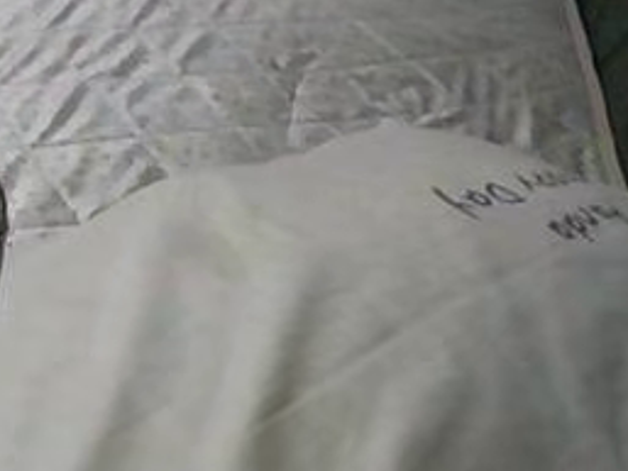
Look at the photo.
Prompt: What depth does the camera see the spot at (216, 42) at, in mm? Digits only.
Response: 1013

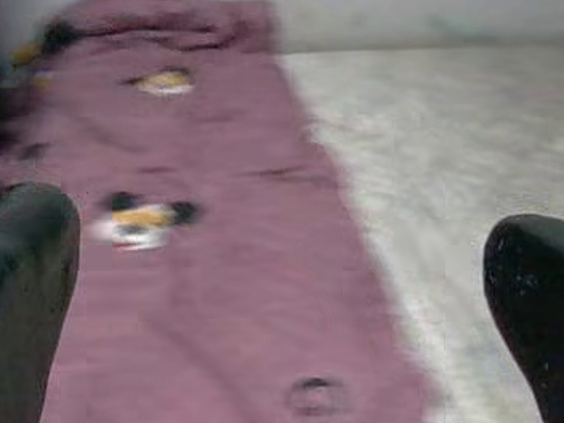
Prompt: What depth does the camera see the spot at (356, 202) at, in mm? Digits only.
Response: 871

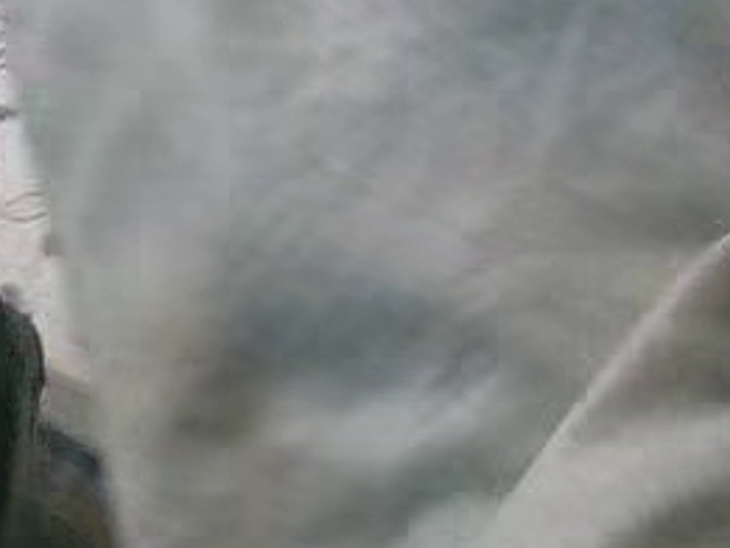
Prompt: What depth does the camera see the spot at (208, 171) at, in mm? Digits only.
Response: 119

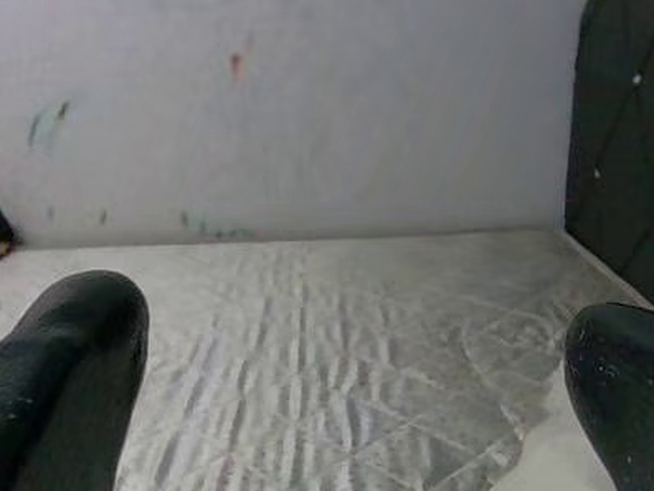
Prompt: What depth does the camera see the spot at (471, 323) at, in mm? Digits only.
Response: 1077

